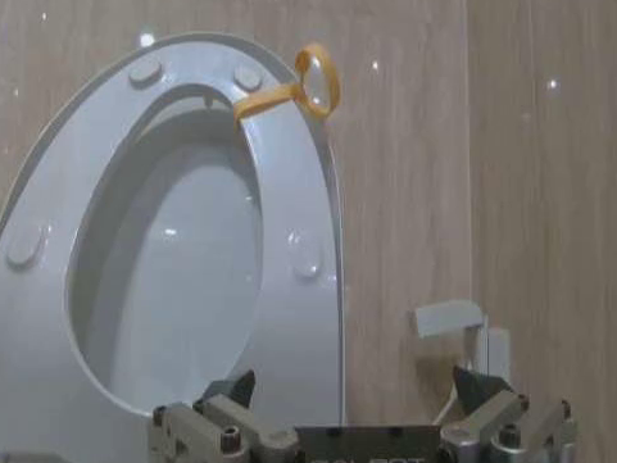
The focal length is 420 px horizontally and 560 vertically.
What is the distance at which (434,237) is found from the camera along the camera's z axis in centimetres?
80.8

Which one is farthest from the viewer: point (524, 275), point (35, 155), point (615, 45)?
point (524, 275)

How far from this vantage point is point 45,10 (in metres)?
0.893

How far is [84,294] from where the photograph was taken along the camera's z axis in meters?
0.463

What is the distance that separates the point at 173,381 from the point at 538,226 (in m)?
0.533

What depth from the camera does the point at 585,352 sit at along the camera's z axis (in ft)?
1.578

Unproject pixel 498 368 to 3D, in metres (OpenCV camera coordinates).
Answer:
(0.292, 0.158, 0.610)

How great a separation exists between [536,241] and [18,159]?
927mm

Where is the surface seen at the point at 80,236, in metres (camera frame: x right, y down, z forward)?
(-0.243, 0.005, 0.462)

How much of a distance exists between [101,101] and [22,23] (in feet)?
1.686

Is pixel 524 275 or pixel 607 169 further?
pixel 524 275

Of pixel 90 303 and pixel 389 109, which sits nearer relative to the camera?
pixel 90 303

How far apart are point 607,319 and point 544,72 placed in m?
0.300

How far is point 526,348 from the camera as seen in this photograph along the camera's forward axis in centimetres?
61.8

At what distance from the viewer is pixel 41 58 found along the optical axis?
87.3cm

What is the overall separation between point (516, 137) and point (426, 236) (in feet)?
0.702

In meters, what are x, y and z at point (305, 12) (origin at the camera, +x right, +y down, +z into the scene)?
(-0.004, -0.351, 0.907)

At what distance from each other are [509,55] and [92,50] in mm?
806

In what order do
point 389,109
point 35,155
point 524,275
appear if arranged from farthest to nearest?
point 389,109, point 524,275, point 35,155

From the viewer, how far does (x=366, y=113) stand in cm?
86.7

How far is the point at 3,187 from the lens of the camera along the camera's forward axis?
81.5 cm

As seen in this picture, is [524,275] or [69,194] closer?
[69,194]

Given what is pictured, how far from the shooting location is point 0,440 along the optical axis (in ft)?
1.383
